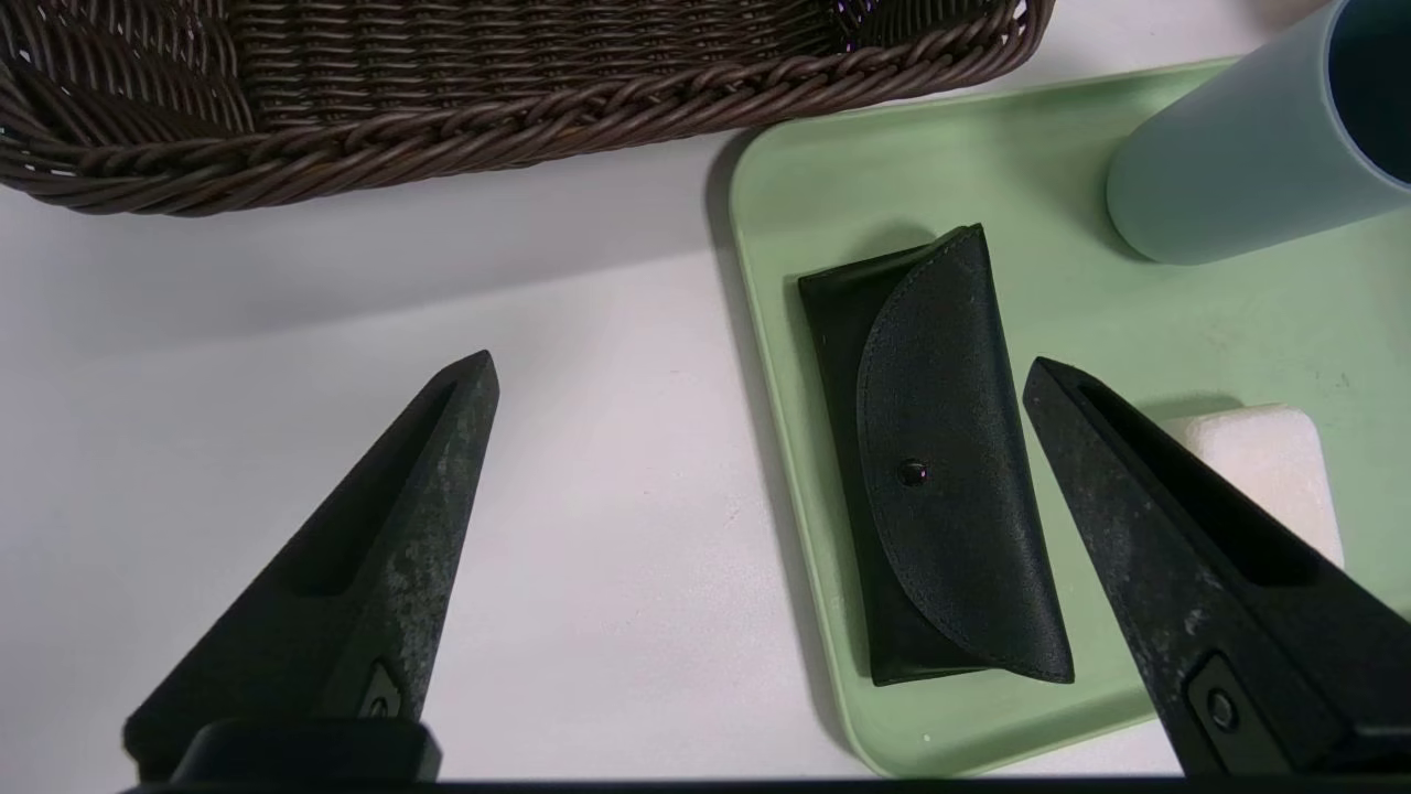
To slide the white block at (1257, 442) toward the black pouch, which way should I push it, left or right, from the camera's view?
[A] left [B] right

[A] left

Counting sideways only, which of the white block at (1257, 442) or the black pouch sits farther from the left side of the frame?
[A] the black pouch [B] the white block

[B] the white block

Suppose the dark brown basket at (193, 106) gets flicked horizontally so it crosses the whole picture before leaving. Does it go right or left?
[A] left [B] right

[B] right

